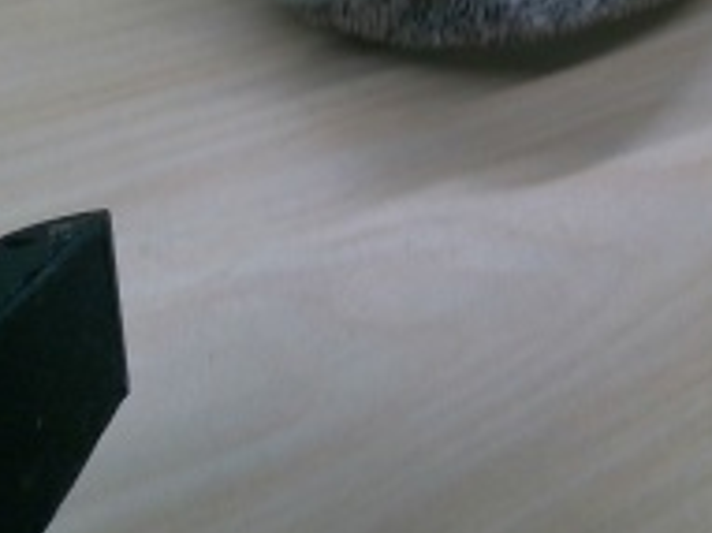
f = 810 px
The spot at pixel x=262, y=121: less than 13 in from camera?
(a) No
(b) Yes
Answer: (b) Yes
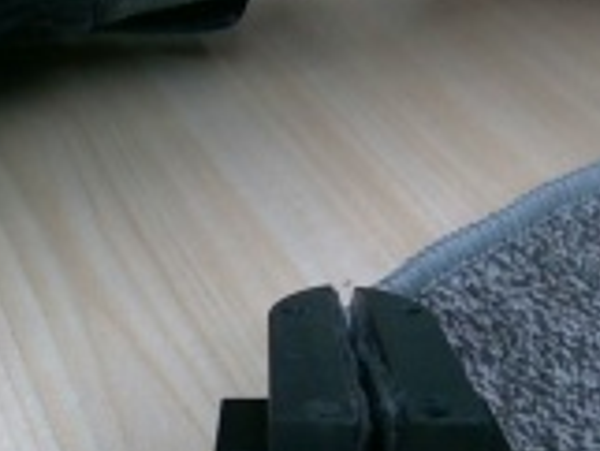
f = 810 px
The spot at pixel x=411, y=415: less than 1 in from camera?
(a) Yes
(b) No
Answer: (b) No
